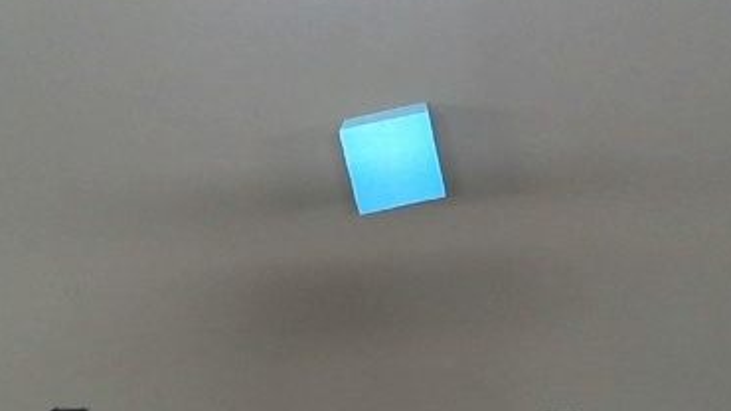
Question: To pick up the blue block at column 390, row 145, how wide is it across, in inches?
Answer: It's about 2.5 in across.

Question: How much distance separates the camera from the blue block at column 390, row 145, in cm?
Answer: The blue block at column 390, row 145 sits about 54.0 cm away.

